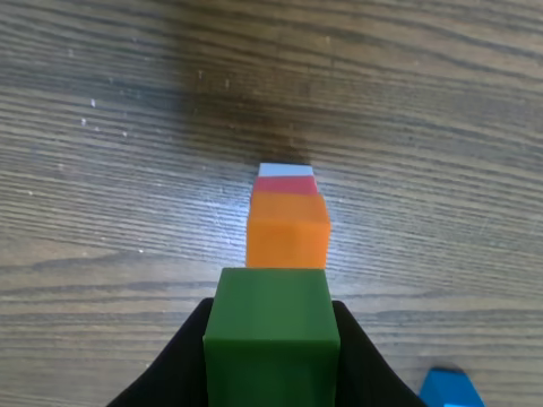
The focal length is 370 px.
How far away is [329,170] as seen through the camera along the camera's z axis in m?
0.19

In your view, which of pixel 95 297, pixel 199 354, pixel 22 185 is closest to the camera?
pixel 199 354

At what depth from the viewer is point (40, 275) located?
21.1 centimetres

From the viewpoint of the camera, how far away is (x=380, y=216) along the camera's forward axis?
195 millimetres

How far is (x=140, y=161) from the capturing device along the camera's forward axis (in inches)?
7.34

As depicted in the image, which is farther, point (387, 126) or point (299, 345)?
point (387, 126)

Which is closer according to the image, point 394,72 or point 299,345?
point 299,345

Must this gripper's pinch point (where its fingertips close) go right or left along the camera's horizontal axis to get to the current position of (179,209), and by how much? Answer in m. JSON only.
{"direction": "left", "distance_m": 0.048}

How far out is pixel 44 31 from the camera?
6.55 inches

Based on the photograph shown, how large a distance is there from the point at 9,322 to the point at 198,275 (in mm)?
125

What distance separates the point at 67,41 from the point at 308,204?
0.438ft

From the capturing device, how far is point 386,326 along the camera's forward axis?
8.62 inches

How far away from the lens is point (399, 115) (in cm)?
17.7

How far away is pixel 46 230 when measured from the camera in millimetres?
201

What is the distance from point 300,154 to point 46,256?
6.00 inches

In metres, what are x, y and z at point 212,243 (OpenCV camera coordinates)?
(-0.032, 0.022, 0.202)

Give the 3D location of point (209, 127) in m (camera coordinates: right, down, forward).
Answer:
(-0.030, -0.037, 0.180)

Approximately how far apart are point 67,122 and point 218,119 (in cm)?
7.5

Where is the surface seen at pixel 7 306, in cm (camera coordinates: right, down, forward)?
(-15.9, 6.2, 21.9)

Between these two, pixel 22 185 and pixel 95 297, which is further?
pixel 95 297

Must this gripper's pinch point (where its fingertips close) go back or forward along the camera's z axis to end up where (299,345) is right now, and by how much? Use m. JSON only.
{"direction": "back", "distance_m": 0.022}

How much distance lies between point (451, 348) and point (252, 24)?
0.701ft

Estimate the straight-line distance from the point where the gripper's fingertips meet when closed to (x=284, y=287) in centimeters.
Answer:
1.4

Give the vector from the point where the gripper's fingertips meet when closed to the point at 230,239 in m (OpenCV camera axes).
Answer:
(-0.022, -0.012, 0.102)

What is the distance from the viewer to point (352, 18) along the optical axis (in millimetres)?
163

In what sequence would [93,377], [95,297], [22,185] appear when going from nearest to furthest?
[22,185]
[95,297]
[93,377]

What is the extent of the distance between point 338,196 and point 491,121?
0.263ft
